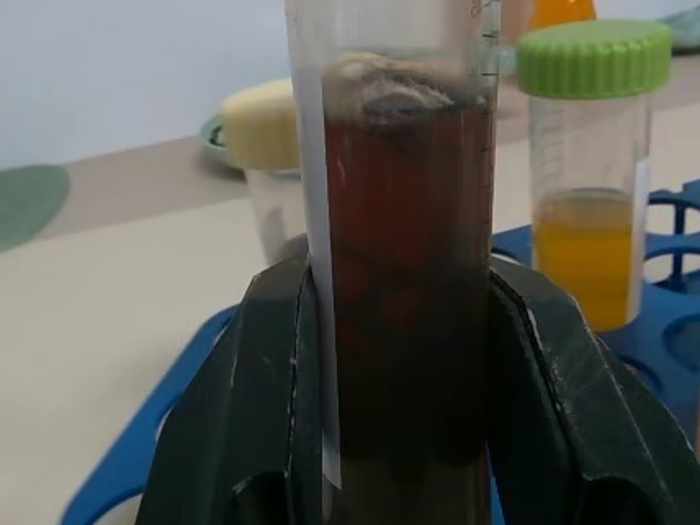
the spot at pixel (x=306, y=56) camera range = 7 centimetres
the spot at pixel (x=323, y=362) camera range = 8 centimetres
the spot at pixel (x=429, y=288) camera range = 8 centimetres
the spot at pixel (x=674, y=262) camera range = 20 centimetres
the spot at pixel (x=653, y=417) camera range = 6 centimetres
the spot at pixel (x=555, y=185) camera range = 16 centimetres
